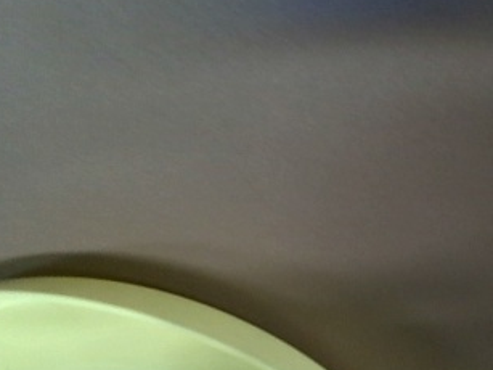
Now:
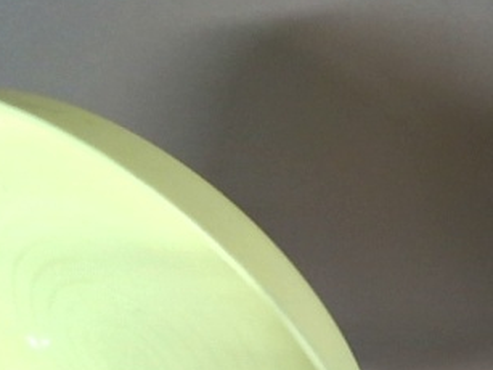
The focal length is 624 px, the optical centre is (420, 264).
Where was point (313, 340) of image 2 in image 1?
moved
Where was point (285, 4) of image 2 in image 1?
out of view
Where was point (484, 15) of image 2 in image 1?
[128, 48]
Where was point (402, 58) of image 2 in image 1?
[9, 135]
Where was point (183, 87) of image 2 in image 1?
out of view
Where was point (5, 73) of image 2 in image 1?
out of view
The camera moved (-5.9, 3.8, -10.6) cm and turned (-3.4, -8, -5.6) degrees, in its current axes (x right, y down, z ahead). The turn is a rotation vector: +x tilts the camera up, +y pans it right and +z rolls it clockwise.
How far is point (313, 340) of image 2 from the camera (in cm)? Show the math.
Match in image 1: it moved, so can't triangulate
Depth by eye ≈ 13.5 cm
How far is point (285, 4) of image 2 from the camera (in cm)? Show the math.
Match in image 1: out of view, so can't triangulate
Depth by eye ≈ 25.0 cm
